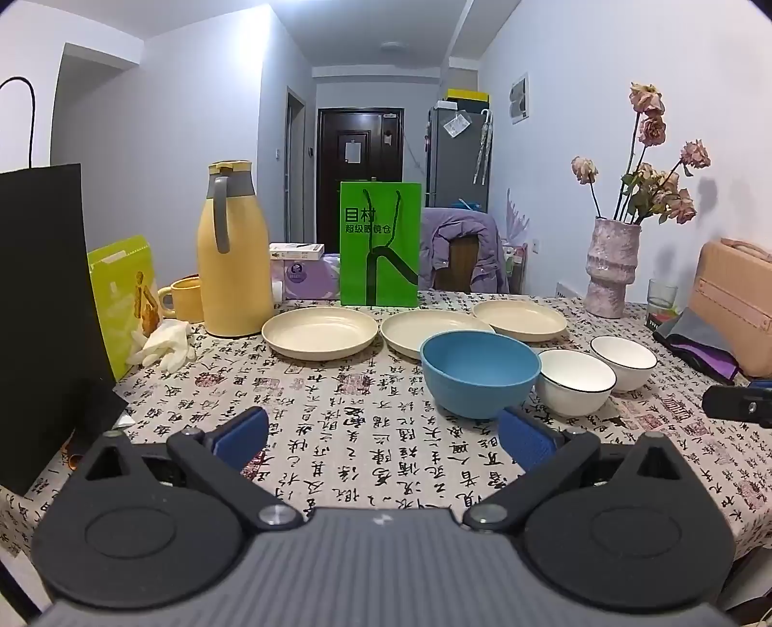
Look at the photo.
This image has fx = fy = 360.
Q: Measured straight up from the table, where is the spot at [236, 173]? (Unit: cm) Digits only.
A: 29.9
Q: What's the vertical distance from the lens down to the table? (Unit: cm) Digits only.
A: 26.3
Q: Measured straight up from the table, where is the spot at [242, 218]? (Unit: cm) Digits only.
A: 21.7
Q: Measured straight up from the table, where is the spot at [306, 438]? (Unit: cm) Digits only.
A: 0.0
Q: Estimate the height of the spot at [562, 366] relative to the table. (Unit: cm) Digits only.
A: 4.3
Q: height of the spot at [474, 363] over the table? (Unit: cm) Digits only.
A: 3.6
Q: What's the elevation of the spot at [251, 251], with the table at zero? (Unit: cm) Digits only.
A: 15.7
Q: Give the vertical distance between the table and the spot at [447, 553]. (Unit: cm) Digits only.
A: 21.1
